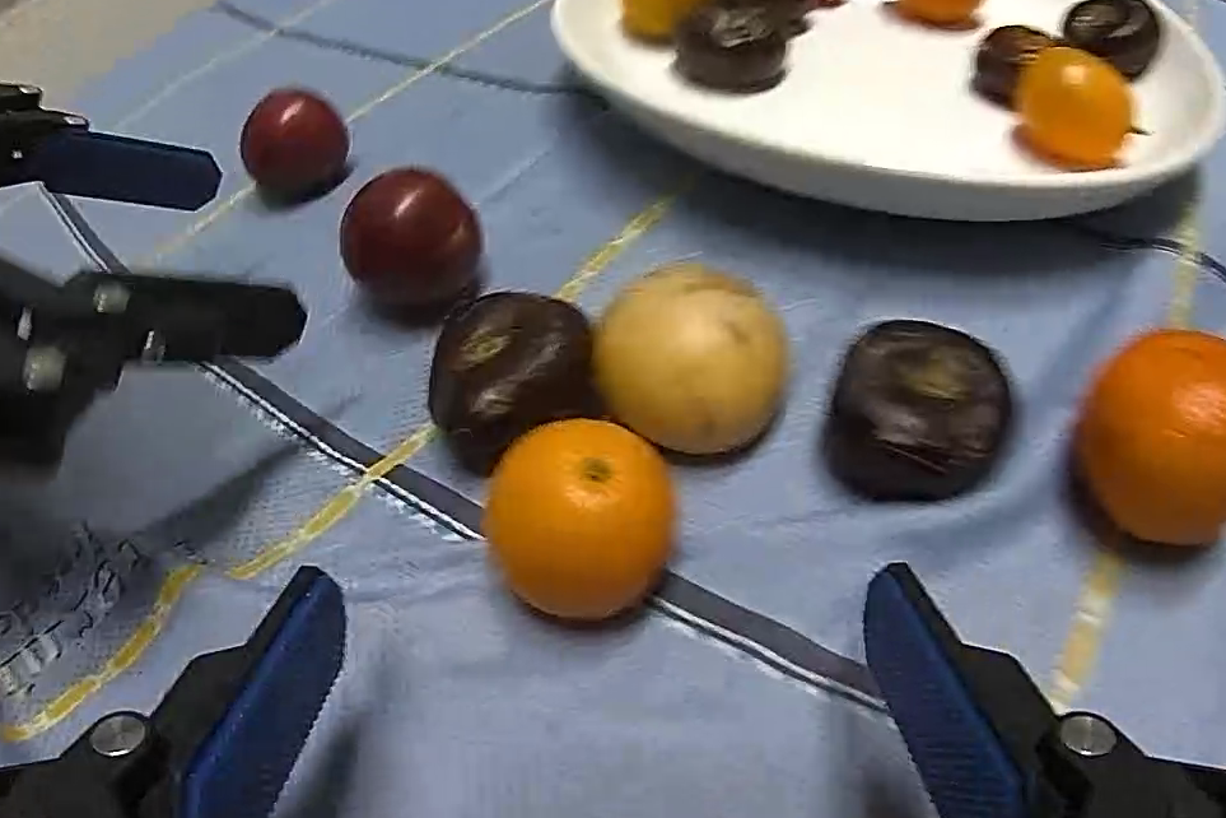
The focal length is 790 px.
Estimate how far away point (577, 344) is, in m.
0.169
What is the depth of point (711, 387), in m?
0.152
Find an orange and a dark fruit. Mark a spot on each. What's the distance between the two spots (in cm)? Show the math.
Orange: pixel (1178, 427), depth ≈ 11.8 cm
Dark fruit: pixel (513, 358), depth ≈ 16.9 cm
Offset across the image ≈ 12.7 cm
Depth offset = 16.9 - 11.8 = 5.1 cm
Distance = √(offset across the image² + depth offset²) = √(12.7² + 5.1²) = 13.7 cm
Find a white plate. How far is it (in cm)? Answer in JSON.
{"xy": [873, 117], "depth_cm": 24.6}
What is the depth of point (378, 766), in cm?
12.6
